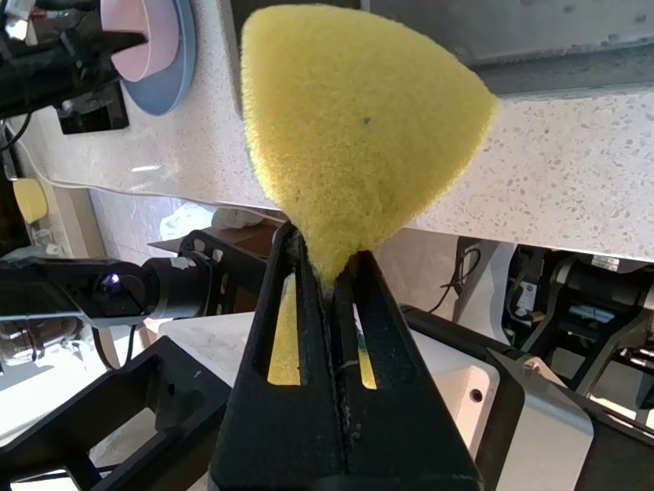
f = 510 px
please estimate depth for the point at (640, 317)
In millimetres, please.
988 millimetres
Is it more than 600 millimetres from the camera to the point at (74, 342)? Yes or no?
Yes
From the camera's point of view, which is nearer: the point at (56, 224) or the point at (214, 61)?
The point at (214, 61)
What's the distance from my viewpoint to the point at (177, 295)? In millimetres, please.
665 millimetres
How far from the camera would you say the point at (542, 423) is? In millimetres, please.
409 millimetres
